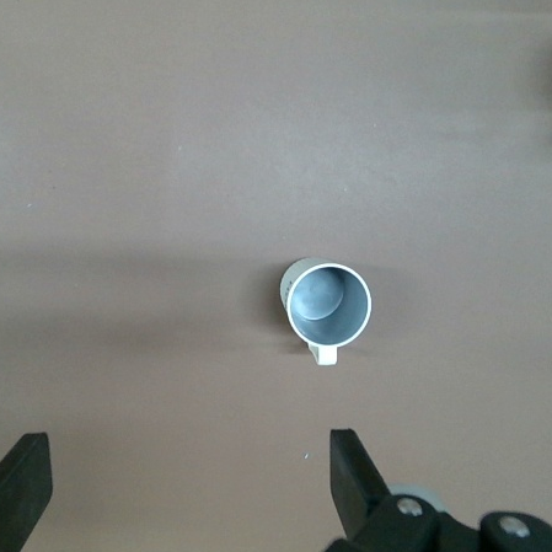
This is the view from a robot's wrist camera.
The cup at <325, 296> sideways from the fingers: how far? right 13.2 cm
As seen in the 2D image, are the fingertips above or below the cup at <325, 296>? below
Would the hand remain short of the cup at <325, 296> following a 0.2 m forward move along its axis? yep
